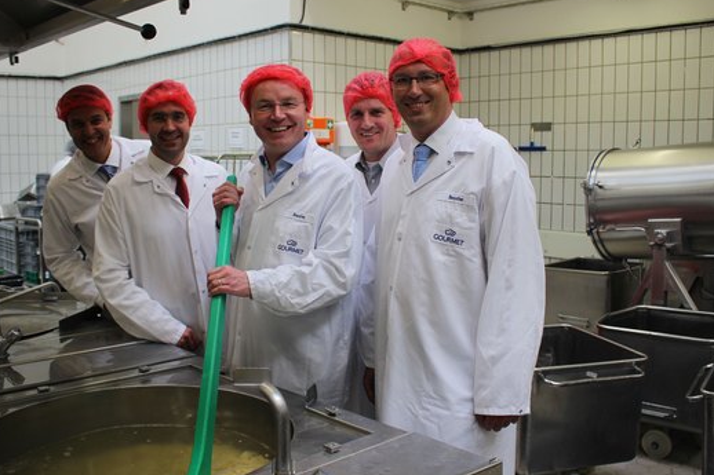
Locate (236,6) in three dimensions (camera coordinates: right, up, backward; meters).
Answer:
(-0.86, 1.65, -4.83)

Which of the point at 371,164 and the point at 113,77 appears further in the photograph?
the point at 113,77

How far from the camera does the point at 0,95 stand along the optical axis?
6905mm

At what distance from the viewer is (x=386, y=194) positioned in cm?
198

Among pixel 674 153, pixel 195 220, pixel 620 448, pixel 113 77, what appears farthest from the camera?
pixel 113 77

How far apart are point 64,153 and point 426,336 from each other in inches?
260

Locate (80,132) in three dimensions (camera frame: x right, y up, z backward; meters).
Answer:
(-1.05, 0.40, -2.57)

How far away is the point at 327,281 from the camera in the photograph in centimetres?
176

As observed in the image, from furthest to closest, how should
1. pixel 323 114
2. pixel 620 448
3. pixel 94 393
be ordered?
pixel 323 114, pixel 620 448, pixel 94 393

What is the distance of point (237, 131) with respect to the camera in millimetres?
4935

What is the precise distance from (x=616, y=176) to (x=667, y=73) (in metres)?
1.52

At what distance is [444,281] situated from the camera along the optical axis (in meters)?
1.74

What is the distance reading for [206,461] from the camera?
49.0 inches

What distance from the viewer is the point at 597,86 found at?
5.01m

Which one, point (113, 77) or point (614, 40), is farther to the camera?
point (113, 77)

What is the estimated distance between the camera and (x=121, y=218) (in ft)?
6.88

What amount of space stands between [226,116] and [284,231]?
3384 millimetres

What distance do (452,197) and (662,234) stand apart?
6.90ft

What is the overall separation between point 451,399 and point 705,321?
2.11 meters

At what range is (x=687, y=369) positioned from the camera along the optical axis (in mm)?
2927

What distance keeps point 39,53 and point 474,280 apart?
6742mm

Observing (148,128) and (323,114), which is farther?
(323,114)

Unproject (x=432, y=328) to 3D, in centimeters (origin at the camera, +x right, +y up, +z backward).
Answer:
(19, -23, -175)
